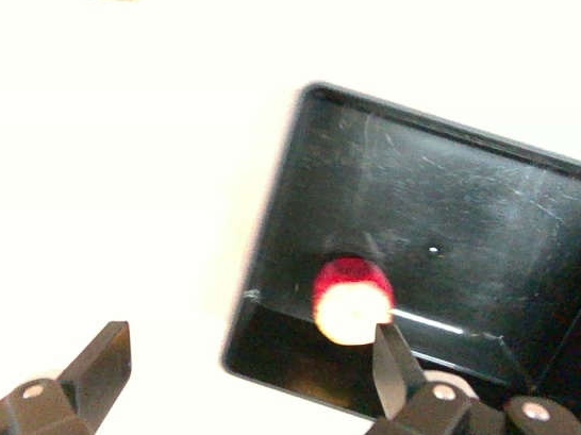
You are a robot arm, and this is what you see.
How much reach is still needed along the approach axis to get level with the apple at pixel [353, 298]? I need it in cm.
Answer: 17.0 cm.
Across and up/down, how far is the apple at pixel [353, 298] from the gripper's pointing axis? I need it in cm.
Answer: Right by 7.2 cm, down by 4.3 cm.
